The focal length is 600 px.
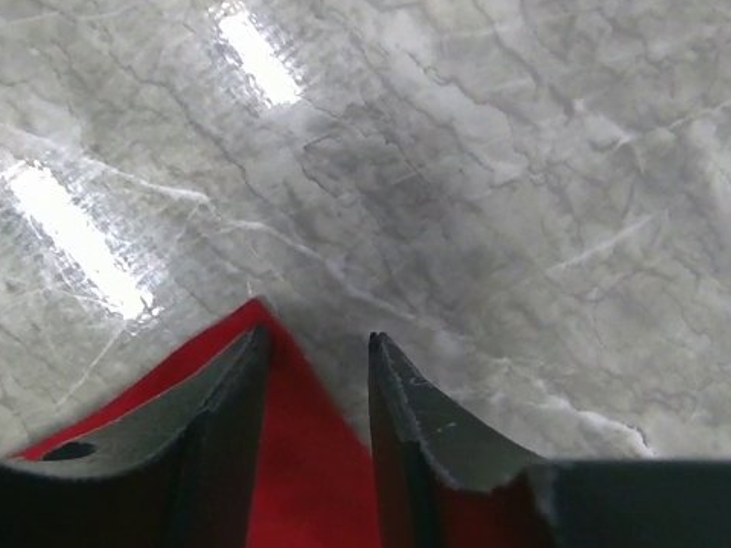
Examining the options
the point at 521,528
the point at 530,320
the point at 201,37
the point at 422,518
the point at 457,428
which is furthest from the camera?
the point at 530,320

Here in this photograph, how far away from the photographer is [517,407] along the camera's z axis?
16.4 cm

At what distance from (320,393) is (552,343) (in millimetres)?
63

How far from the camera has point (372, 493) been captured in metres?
0.16

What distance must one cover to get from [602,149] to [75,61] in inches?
5.07

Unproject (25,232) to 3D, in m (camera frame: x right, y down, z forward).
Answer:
(-0.084, -0.010, 0.144)

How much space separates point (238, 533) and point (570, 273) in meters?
0.10

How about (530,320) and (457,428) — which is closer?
(457,428)

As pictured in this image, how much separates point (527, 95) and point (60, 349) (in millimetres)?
134

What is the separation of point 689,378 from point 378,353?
93 mm

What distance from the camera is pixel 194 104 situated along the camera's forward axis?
140mm

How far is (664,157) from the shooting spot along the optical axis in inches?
5.97

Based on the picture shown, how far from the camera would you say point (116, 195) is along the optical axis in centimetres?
14.3

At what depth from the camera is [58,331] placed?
0.15 metres

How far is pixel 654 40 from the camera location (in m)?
0.14

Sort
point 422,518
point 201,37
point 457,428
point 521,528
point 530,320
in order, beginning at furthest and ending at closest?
1. point 530,320
2. point 201,37
3. point 457,428
4. point 422,518
5. point 521,528

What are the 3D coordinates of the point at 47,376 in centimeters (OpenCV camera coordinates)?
(-8.3, 2.7, 15.2)

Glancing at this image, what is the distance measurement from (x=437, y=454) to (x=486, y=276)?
85mm

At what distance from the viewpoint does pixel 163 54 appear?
13.7 cm

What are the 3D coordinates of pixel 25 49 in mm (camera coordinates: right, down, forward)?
(-79, -52, 134)

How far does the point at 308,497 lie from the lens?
162 millimetres

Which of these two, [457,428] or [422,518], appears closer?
[422,518]

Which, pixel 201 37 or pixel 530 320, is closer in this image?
pixel 201 37
